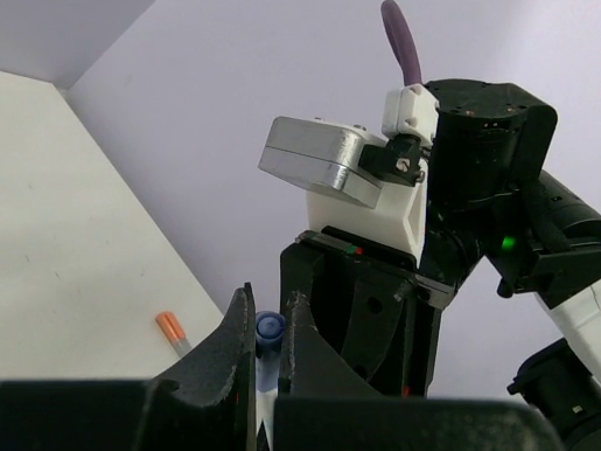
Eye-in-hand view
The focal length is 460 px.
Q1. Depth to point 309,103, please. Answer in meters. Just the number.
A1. 0.754

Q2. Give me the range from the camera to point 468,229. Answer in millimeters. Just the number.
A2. 268

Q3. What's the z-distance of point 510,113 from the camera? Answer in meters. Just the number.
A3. 0.223

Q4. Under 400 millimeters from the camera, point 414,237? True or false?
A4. true

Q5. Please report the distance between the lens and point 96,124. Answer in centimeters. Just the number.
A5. 82.6

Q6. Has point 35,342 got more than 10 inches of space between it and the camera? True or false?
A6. true

